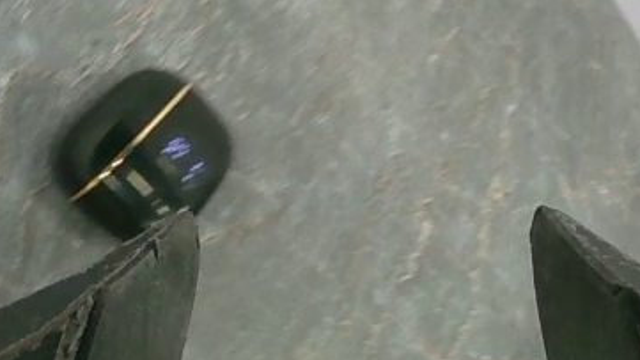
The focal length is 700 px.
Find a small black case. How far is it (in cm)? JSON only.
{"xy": [144, 153], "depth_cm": 19.6}
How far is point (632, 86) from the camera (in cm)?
55.2
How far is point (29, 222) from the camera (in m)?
0.190
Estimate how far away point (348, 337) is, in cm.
25.7
